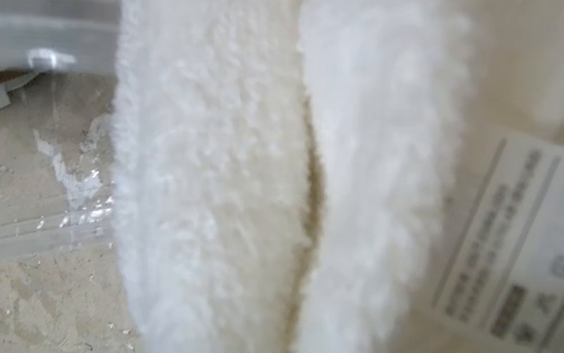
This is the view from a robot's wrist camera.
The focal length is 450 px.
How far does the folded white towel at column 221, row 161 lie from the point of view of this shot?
Around 2.6 inches.
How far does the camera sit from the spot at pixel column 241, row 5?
Estimated at 2.7 inches.
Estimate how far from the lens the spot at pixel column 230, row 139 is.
2.7 inches, roughly.
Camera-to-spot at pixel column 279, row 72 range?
The spot at pixel column 279, row 72 sits about 2.7 inches away.
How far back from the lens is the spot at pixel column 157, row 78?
2.8 inches.
